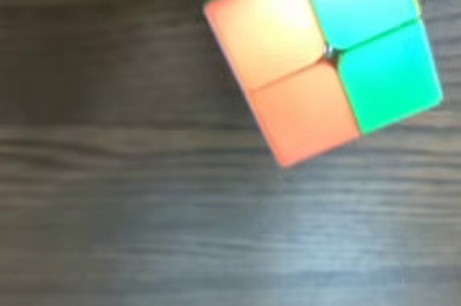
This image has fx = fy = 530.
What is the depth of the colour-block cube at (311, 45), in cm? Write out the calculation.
Physical size ≈ 5.1 cm
Edge pixels: (235, 77), (416, 1)
Apparent size = sqrt((416 - 235)^2 + (77 - 1)^2) = 196 px
Depth = focal length * physical size / apparent size = 530 * 5.1 / 196 = 13.8 cm
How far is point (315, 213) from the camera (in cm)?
22.2
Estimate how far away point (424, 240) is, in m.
0.234
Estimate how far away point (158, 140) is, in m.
0.199
